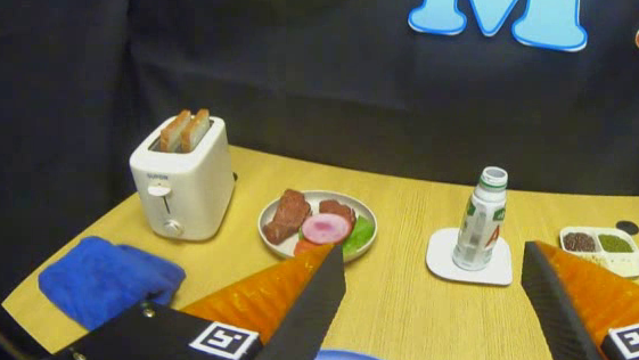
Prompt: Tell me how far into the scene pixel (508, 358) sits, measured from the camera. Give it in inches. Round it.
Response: 15 in.

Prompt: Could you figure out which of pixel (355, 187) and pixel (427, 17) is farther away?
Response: Pixel (355, 187).

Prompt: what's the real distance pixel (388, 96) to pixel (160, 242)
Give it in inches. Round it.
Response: 21 in.

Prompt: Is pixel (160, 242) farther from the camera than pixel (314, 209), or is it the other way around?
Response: Pixel (314, 209).

